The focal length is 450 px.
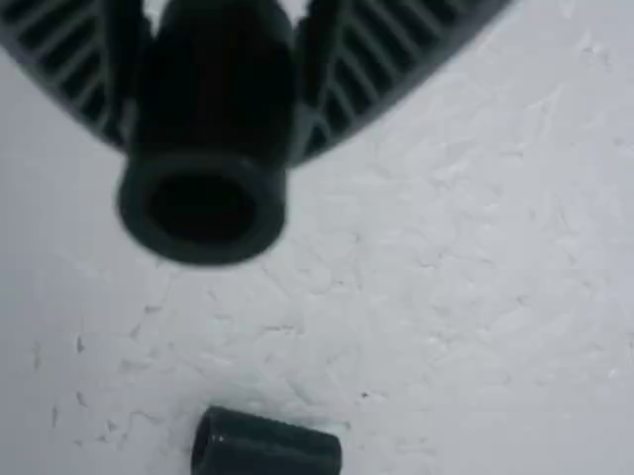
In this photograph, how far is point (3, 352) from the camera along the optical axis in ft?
0.875

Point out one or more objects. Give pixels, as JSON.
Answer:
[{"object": "black sleeve", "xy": [203, 198]}]
